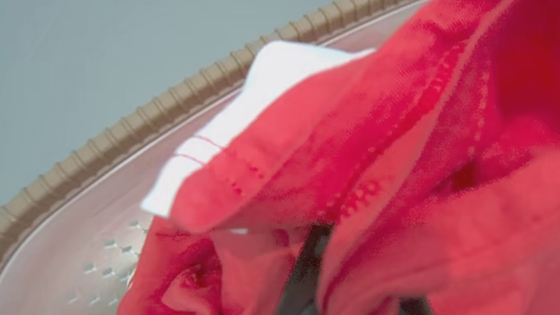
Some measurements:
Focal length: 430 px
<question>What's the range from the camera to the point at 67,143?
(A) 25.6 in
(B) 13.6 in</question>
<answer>(B)</answer>
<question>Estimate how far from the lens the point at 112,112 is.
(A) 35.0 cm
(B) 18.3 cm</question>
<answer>(A)</answer>
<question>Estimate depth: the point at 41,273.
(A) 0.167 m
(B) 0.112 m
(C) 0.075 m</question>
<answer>(A)</answer>
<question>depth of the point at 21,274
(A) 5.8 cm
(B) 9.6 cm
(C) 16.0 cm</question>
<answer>(C)</answer>
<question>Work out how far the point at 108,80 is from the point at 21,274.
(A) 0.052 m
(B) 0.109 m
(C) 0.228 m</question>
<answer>(C)</answer>
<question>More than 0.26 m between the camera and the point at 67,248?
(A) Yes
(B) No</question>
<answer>(B)</answer>
